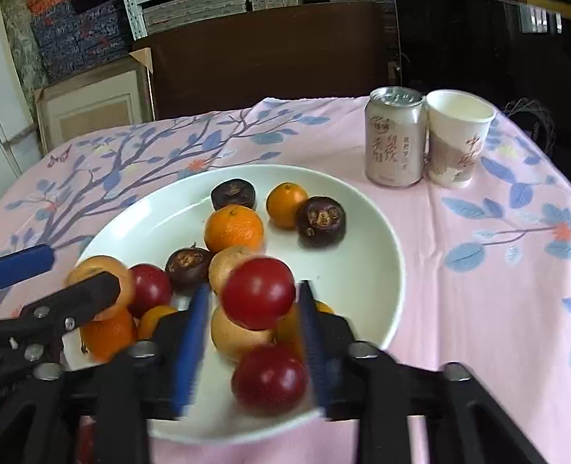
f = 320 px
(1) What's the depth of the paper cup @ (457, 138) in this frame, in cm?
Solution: ~26.0 centimeters
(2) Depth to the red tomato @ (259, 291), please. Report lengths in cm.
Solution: ~11.7 centimeters
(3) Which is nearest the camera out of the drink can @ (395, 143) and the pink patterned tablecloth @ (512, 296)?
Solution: the pink patterned tablecloth
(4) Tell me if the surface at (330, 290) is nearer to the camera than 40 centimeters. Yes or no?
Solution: yes
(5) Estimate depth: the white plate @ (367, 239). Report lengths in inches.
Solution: ~9.6 inches
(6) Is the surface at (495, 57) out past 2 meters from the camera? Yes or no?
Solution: no
